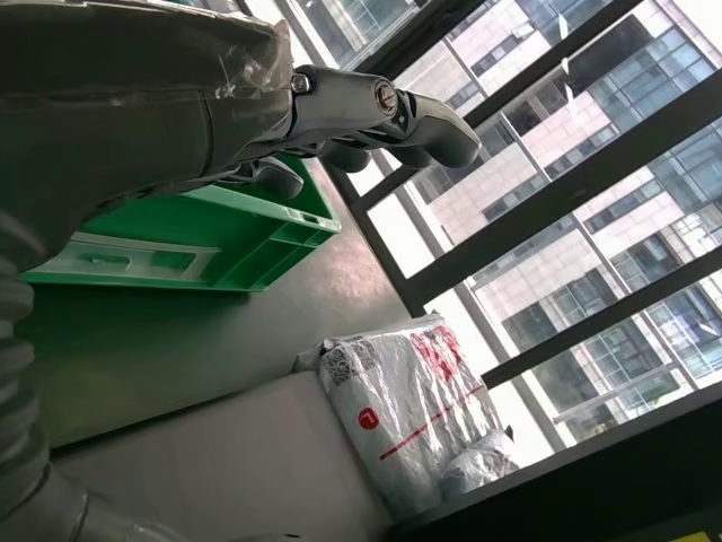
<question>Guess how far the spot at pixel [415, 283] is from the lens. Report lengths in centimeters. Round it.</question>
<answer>287 cm.</answer>
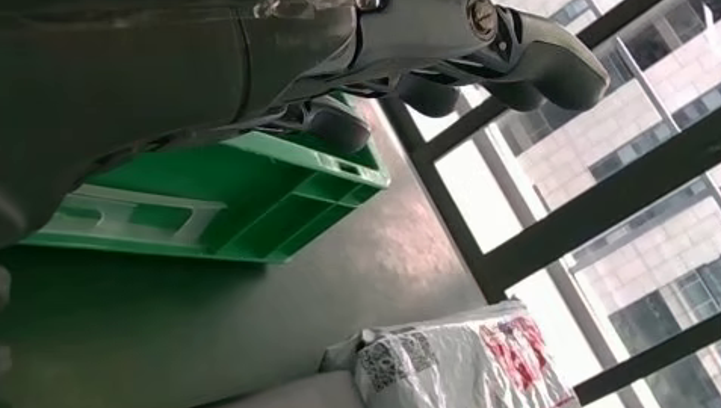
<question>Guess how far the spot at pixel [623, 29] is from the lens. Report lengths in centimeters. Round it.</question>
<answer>267 cm.</answer>
